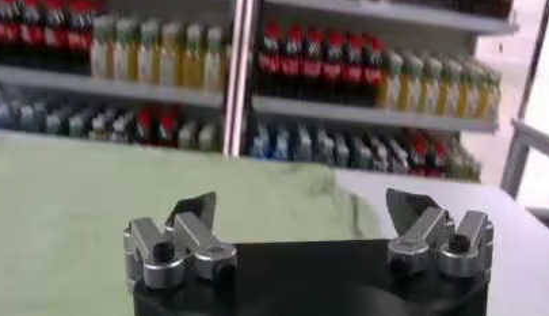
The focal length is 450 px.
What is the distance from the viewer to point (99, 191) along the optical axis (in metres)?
0.414

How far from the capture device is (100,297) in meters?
0.308

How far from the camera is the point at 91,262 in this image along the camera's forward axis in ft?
1.101

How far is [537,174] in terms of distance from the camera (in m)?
2.165

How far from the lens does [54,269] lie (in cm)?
32.4

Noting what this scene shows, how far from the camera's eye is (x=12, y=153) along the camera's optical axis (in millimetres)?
448

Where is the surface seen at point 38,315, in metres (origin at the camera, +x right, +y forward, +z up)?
(-0.143, 0.291, -0.095)

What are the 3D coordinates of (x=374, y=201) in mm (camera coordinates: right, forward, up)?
(109, 479, -46)

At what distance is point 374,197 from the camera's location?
48.7cm

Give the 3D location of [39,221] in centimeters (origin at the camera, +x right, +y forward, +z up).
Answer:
(-18.1, 36.7, -4.9)

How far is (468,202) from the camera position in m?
0.503

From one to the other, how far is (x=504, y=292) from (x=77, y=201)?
0.371 meters

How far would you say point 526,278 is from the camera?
0.391m
